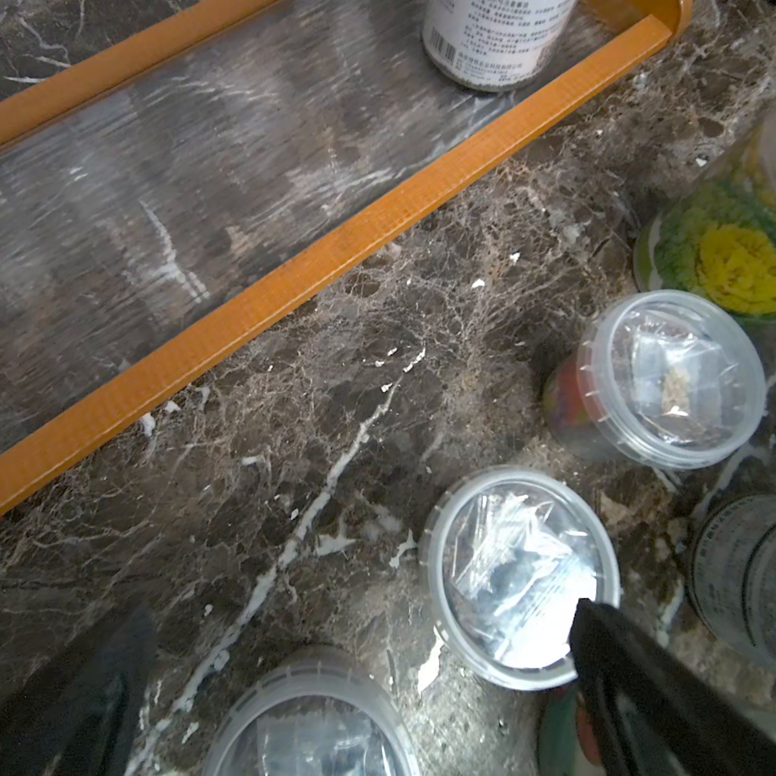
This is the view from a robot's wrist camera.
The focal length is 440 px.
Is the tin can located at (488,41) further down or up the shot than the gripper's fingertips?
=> up
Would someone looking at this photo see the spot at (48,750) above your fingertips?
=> no
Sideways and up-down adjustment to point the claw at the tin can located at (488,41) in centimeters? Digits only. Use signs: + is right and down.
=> (6.8, -13.3)
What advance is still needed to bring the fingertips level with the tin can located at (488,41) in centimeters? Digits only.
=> 22.7
